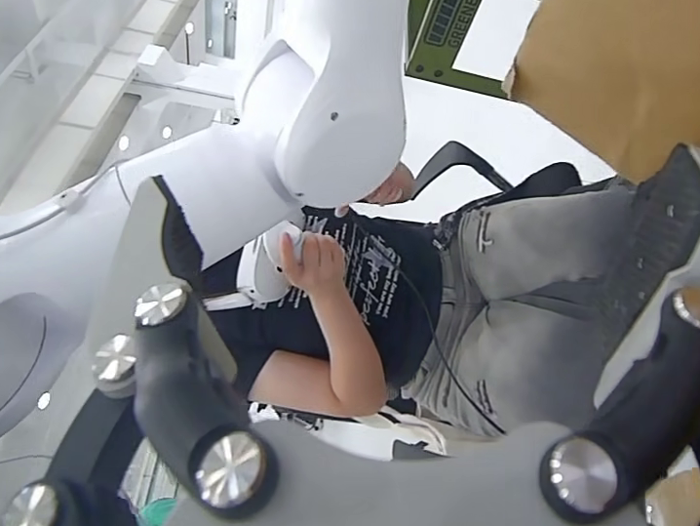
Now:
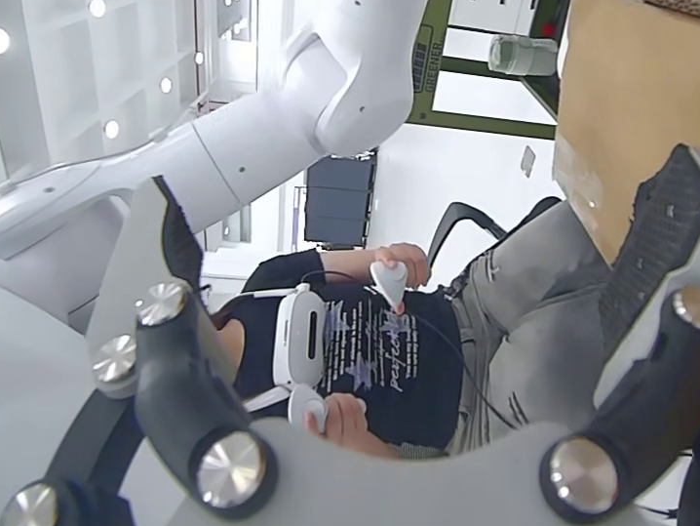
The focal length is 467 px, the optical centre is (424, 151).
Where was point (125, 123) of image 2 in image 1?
out of view
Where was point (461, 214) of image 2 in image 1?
[460, 157]
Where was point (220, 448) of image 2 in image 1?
on the gripper
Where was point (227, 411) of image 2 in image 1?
on the gripper
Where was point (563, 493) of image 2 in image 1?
on the gripper
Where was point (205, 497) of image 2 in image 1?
on the gripper
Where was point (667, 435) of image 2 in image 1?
on the gripper
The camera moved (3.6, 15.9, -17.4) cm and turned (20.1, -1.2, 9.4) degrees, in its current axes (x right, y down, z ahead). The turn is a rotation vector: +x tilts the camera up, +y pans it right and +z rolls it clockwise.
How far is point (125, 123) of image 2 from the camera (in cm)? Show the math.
Same point in image 1: out of view, so can't triangulate
Estimated depth ≈ 576.8 cm
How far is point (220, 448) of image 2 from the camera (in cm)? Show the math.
Same point in image 1: it moves with the camera, so can't triangulate
Estimated depth ≈ 5.7 cm
